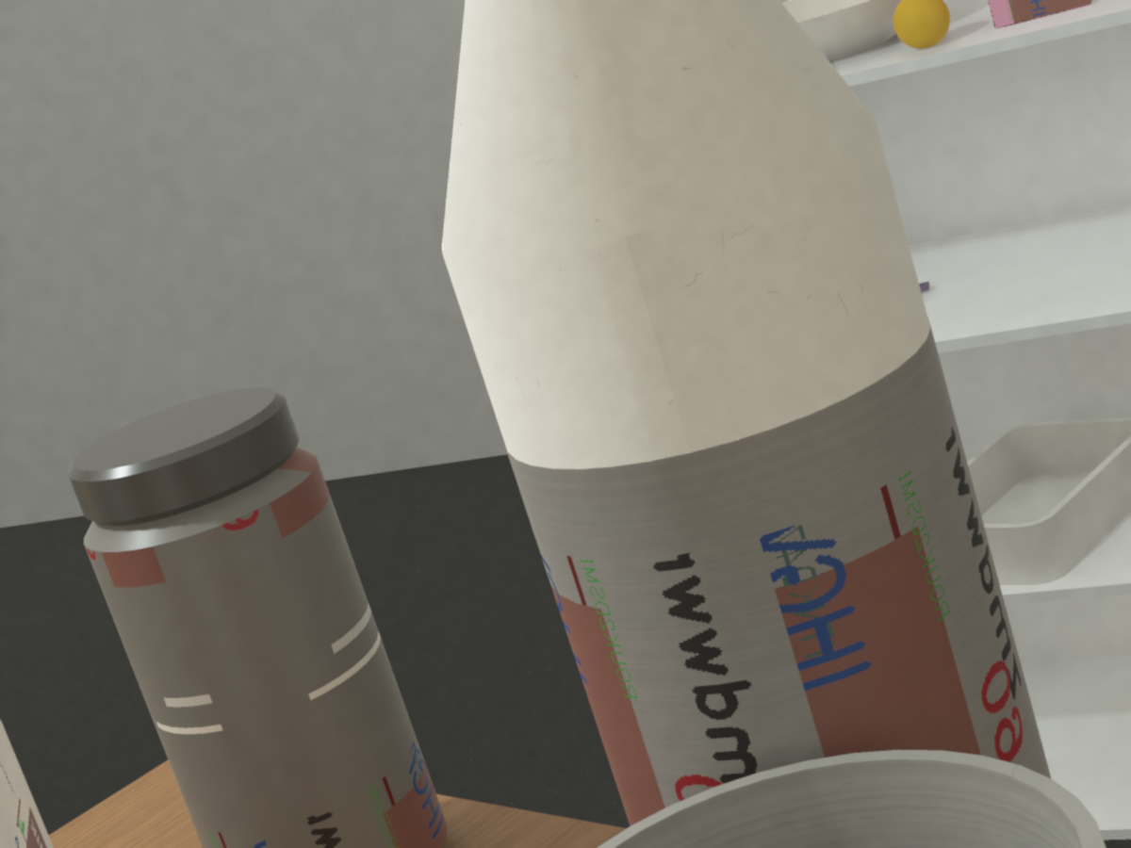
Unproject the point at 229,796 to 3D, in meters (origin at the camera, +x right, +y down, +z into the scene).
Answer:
(-0.085, 0.094, 0.532)

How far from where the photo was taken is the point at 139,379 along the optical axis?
343.1cm

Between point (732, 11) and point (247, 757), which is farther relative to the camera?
point (247, 757)

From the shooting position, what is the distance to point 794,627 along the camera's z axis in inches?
13.25

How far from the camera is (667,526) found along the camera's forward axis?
0.334m

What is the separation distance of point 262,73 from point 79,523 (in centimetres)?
90.8

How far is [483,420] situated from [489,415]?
0.049ft

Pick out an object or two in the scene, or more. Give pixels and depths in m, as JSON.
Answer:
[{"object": "jar", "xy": [252, 630], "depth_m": 0.518}]

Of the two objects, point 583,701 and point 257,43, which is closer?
point 583,701

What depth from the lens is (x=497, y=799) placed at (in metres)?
2.035

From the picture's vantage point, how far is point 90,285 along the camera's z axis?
340.1 cm

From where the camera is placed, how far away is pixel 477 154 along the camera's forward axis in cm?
33.6

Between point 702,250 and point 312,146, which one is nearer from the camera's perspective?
point 702,250

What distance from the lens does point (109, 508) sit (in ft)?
1.692

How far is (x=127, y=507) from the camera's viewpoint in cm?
51.3

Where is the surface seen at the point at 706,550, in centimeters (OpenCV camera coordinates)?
(2.2, 2.0, 33.4)

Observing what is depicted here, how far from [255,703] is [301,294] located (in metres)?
2.735

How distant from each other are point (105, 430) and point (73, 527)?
0.591 ft
